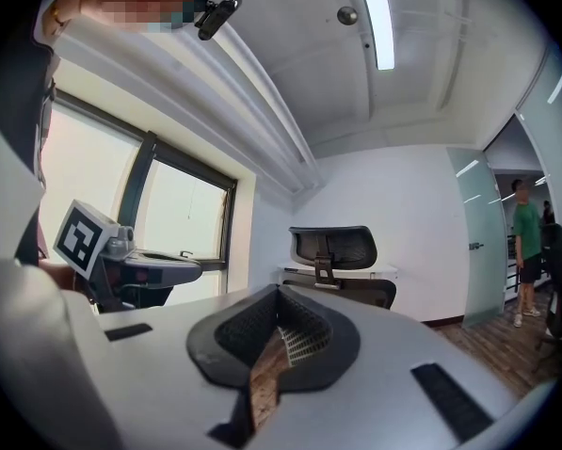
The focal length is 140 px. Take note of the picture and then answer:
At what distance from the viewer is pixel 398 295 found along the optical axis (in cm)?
137.3

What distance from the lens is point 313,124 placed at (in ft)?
7.739

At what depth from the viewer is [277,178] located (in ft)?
5.933

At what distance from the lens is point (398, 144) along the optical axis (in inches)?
68.88

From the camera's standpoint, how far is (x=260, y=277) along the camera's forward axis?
54.61 inches

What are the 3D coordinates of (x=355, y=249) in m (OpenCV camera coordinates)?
(0.259, 0.089, 0.461)

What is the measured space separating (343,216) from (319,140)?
1570 millimetres

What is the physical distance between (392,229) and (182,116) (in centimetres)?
239.3

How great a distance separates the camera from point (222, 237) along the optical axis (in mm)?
1374

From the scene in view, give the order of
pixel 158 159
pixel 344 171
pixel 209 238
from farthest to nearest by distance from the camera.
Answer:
1. pixel 344 171
2. pixel 209 238
3. pixel 158 159

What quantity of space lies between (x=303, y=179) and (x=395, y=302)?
2040 millimetres

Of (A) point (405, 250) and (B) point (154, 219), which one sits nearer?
(B) point (154, 219)

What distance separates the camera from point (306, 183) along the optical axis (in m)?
2.015

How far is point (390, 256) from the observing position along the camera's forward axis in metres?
1.520

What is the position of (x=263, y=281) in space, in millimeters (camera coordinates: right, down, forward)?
(-187, 598, 1434)

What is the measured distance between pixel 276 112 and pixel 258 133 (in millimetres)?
270

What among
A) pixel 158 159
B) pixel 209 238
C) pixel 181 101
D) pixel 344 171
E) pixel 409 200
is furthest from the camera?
pixel 344 171

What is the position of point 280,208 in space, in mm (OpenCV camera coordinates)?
(-13, -222, 1901)

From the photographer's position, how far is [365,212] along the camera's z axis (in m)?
1.756

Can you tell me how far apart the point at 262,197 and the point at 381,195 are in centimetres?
158.9

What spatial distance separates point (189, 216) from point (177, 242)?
0.798ft

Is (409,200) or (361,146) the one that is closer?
(409,200)

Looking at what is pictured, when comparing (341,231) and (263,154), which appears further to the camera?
(263,154)
